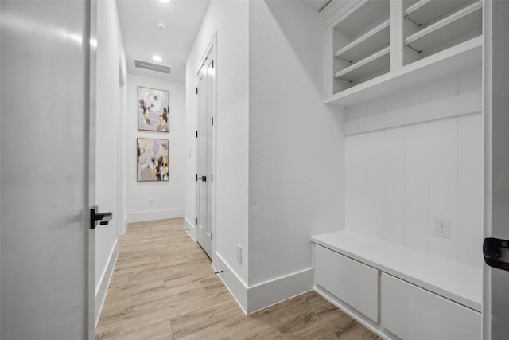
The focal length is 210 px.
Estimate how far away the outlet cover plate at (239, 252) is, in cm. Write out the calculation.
Opposite edges: (239, 244), (239, 263)
True span ≈ 15.4 cm
Span in the image = 263 − 244 = 19 px
Distance = focal length × true span / span in the image = 210 × 15.4 / 19 = 170.2 cm
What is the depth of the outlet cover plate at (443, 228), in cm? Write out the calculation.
Opposite edges: (442, 218), (442, 237)
True span ≈ 13.4 cm
Span in the image = 237 − 218 = 19 px
Distance = focal length × true span / span in the image = 210 × 13.4 / 19 = 148.1 cm
